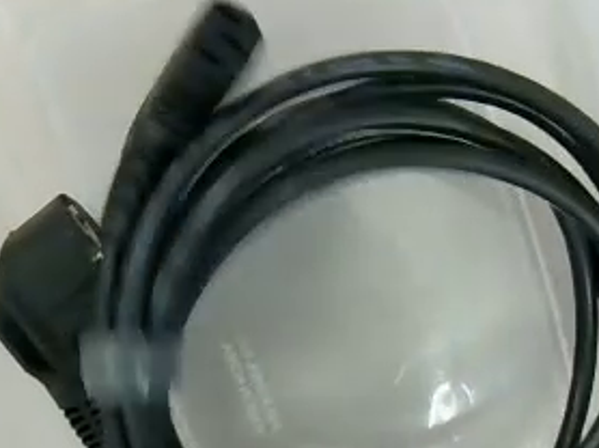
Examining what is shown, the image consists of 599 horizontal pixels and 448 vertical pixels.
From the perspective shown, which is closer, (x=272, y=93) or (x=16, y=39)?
(x=272, y=93)

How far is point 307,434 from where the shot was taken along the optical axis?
0.226 metres

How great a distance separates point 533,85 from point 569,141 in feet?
0.057

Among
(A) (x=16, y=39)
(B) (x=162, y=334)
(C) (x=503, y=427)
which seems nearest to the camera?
(B) (x=162, y=334)

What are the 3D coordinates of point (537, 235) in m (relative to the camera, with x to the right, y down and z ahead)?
(0.071, 0.002, 0.225)

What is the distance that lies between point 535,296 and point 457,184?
0.042 m

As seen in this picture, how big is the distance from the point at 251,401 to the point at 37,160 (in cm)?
9.3

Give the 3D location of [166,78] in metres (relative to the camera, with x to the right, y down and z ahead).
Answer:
(-0.029, -0.033, 0.172)

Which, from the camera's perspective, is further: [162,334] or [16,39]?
[16,39]

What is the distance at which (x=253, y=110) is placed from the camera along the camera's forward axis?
0.172 metres

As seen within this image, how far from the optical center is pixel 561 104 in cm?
17.9

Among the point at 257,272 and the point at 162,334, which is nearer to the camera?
the point at 162,334

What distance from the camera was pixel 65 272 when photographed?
18.0 cm

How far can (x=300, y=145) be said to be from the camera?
174 millimetres

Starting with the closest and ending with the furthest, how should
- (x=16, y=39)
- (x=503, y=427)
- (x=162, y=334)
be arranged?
(x=162, y=334), (x=16, y=39), (x=503, y=427)

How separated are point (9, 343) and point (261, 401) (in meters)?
0.077

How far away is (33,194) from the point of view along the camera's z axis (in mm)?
210

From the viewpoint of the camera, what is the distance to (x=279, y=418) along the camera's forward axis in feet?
0.737

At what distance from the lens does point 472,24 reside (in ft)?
0.716

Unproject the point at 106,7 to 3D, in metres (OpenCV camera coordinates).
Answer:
(-0.052, -0.061, 0.206)

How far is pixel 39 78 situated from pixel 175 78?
5.7 cm

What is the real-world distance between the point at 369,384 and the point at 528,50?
0.109m

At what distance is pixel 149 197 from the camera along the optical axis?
170mm
